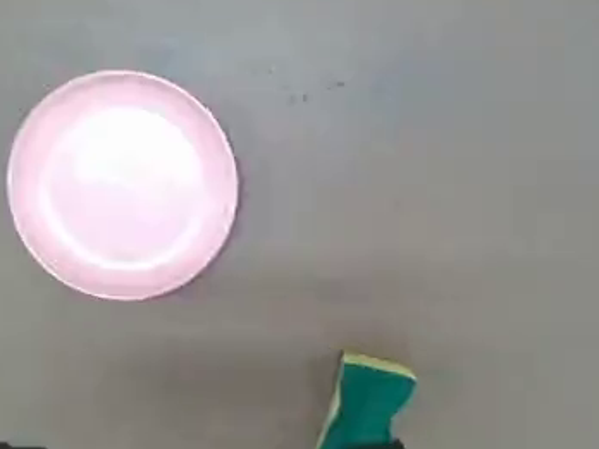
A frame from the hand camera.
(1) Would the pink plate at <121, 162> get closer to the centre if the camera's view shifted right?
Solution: no
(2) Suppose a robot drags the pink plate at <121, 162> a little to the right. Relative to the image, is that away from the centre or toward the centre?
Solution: toward the centre
